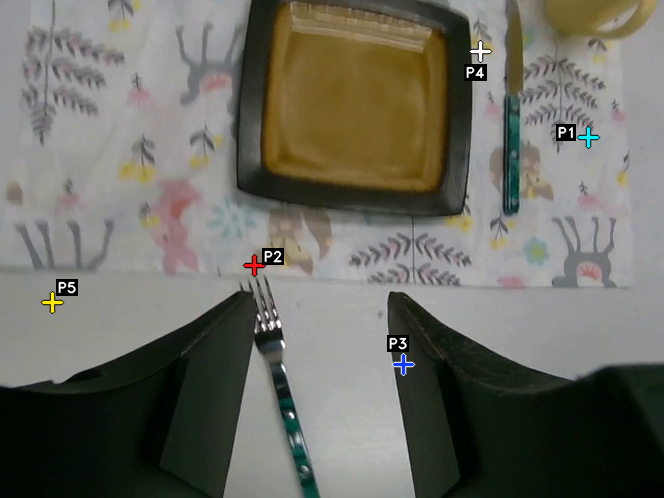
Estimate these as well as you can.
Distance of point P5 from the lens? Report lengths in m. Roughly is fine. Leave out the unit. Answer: 0.30
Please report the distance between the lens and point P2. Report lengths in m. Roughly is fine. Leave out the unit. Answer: 0.33
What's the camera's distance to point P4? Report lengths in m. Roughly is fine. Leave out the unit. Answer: 0.39
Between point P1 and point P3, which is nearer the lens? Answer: point P3
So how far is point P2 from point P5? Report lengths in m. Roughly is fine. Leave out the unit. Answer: 0.15
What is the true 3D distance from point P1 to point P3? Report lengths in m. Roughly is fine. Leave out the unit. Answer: 0.39
